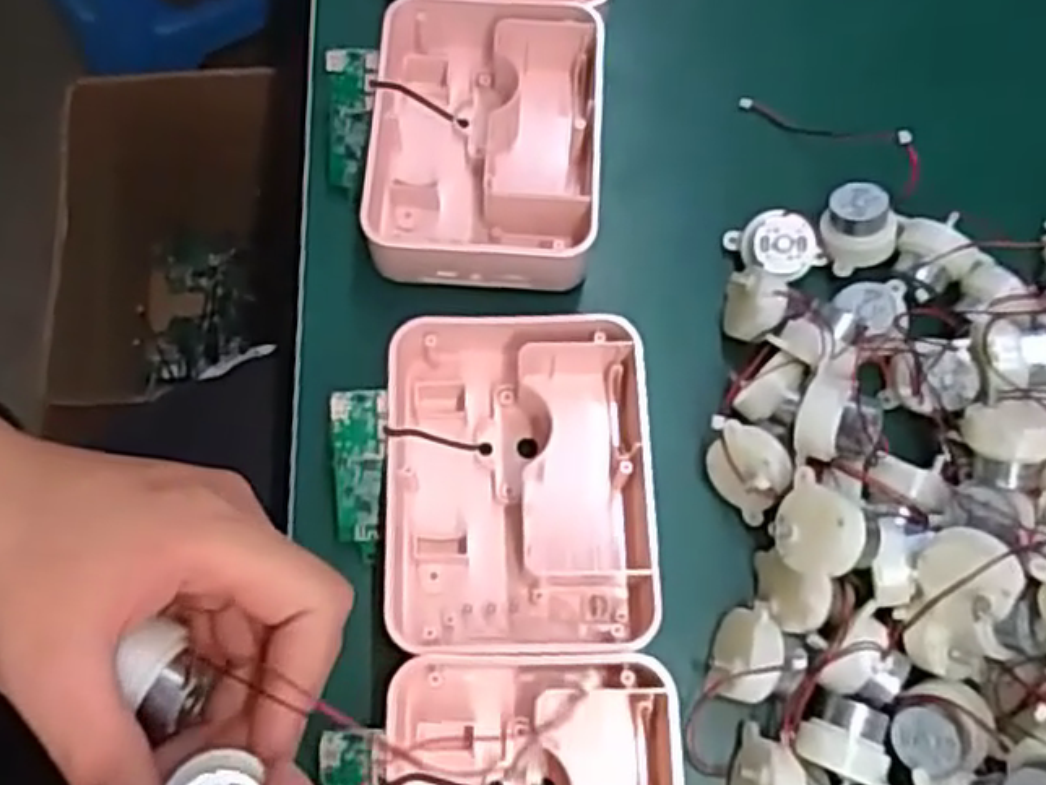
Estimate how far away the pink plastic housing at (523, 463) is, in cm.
40.8
